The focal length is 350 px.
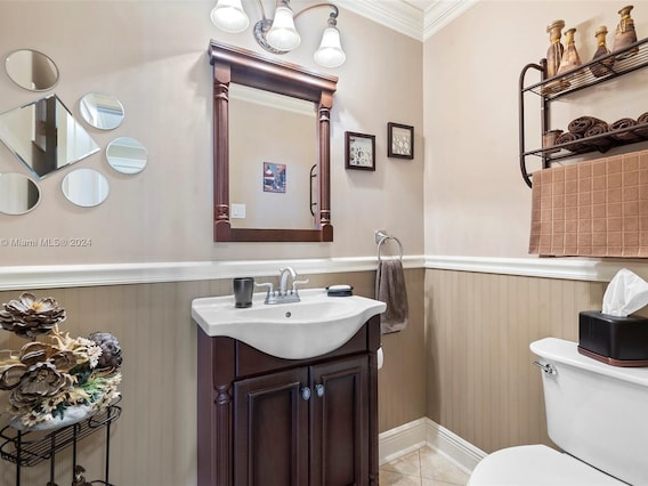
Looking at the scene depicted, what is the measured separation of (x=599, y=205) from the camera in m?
1.22

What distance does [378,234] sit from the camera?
75.7 inches

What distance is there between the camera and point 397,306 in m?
1.83

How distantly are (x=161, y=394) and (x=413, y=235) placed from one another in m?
1.52

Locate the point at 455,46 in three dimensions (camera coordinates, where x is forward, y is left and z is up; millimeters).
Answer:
(1926, -720, 1080)

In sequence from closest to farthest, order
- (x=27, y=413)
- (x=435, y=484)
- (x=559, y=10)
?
(x=27, y=413)
(x=559, y=10)
(x=435, y=484)

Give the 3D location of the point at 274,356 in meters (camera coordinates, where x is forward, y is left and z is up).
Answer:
(1.23, 0.18, -0.40)

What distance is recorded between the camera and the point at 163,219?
4.51 feet

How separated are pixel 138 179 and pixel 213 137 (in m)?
0.36

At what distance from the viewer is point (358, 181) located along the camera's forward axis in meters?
1.87

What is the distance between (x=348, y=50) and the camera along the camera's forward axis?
1853mm

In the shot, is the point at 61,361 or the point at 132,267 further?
the point at 132,267

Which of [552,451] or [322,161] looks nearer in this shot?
[552,451]

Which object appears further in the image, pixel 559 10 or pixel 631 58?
pixel 559 10

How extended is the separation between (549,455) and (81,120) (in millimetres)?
2035

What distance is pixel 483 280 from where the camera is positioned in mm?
1792

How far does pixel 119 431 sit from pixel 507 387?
5.58 ft

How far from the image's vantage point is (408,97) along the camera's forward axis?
2.06 meters

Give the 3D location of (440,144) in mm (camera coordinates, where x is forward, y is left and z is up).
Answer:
(2012, -668, 567)

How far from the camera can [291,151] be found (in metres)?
1.70

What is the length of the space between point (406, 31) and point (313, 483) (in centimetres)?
233

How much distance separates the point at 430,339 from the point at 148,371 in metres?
1.52

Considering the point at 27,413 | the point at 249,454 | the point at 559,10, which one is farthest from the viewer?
the point at 559,10
